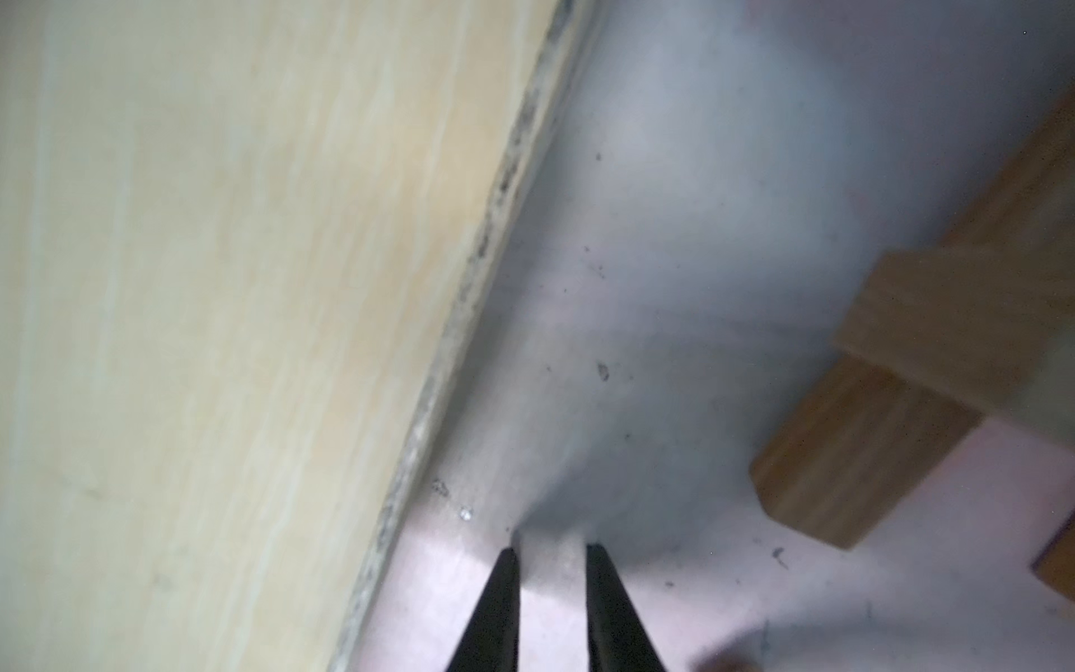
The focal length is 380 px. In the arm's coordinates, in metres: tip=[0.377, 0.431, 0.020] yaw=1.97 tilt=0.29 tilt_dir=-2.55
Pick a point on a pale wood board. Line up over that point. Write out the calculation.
Pale wood board: at (263, 180)
Where the gripper would land: (545, 561)
Gap right in the picture ≈ -0.051 m
Gap up in the picture ≈ 0.082 m
Picture right, in the arm's axes = (cos(yaw), sin(yaw)) = (cos(1.97), sin(1.97)) = (-0.389, 0.921)
Picture up, in the arm's axes = (-sin(yaw), cos(yaw)) = (-0.921, -0.389)
Move = gap right × picture right + gap up × picture up = -0.051 × (-0.389, 0.921) + 0.082 × (-0.921, -0.389) = (-0.056, -0.079) m
Target = tip + move = (0.377, 0.431) + (-0.056, -0.079) = (0.321, 0.352) m
Length of the move = √((-0.056)² + (-0.079)²) = 0.097 m
Lined up to begin with (within 0.02 m)? 0.097 ≥ 0.02, so no
